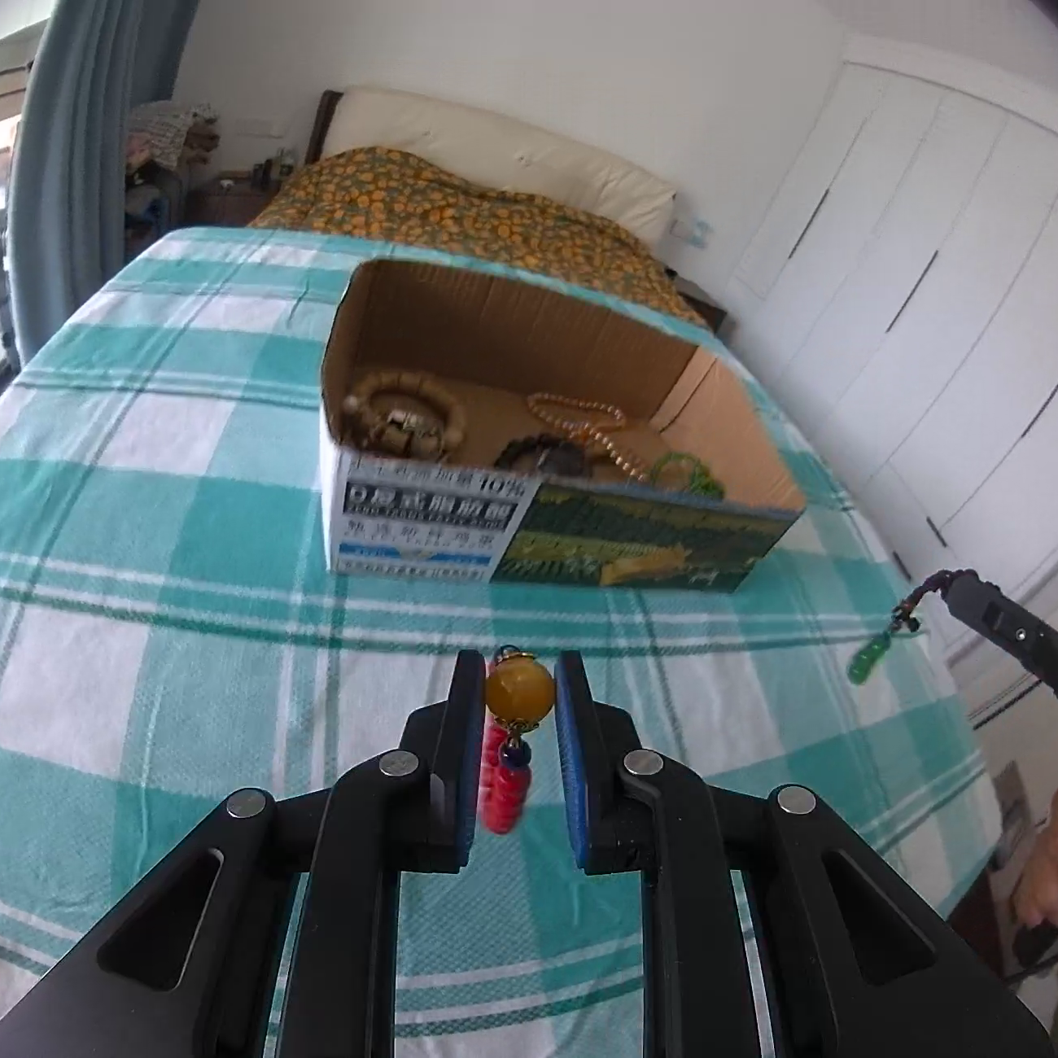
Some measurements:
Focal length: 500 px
Is the large amber-yellow round bead more than 3 cm in width?
Answer: No
Depth of the cardboard box from the viewer?
Answer: 37.0 cm
Okay, the orange-patterned quilt versus the large amber-yellow round bead: which one's closer to the camera?
Answer: The large amber-yellow round bead
